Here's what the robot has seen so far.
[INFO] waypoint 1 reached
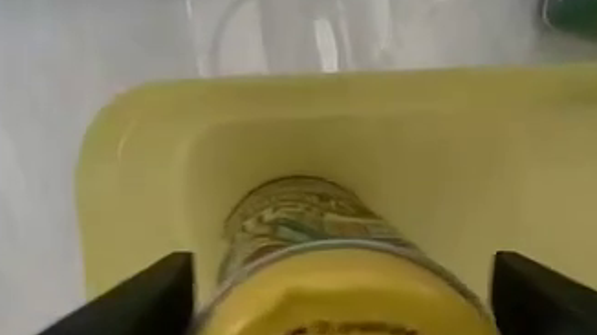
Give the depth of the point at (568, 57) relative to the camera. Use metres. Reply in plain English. In camera coordinates, the point at (568, 57) has a depth of 0.194 m.
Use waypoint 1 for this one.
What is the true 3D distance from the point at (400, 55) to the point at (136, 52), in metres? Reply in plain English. The Euclidean distance from the point at (400, 55) to the point at (136, 52) measures 0.083 m.
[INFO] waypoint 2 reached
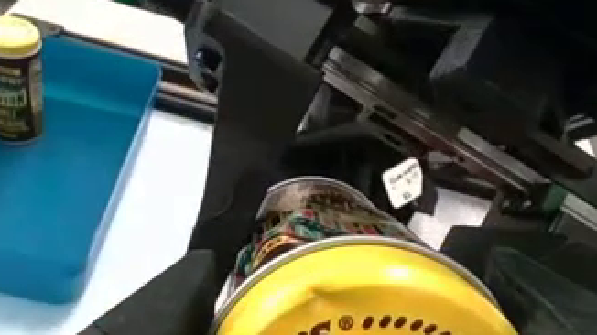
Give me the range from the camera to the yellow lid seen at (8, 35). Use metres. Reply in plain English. The depth at the yellow lid seen at (8, 35) is 0.488 m.
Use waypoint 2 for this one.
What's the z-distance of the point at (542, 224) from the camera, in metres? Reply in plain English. Looking through the camera, the point at (542, 224) is about 0.140 m away.
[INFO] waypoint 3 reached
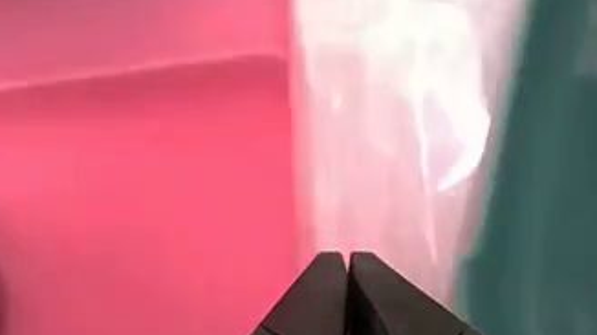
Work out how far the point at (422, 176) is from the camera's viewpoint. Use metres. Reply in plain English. The camera is separated from the point at (422, 176) by 0.223 m.
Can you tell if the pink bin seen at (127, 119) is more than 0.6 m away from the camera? no
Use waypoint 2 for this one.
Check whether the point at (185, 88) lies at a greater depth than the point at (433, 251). yes
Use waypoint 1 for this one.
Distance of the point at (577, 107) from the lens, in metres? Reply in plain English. The point at (577, 107) is at a depth of 0.194 m.
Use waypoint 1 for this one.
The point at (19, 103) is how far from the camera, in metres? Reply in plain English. From the lens, the point at (19, 103) is about 0.183 m away.
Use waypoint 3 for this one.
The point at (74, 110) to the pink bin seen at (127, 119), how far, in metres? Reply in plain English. Taking depth into account, the point at (74, 110) and the pink bin seen at (127, 119) are 0.027 m apart.
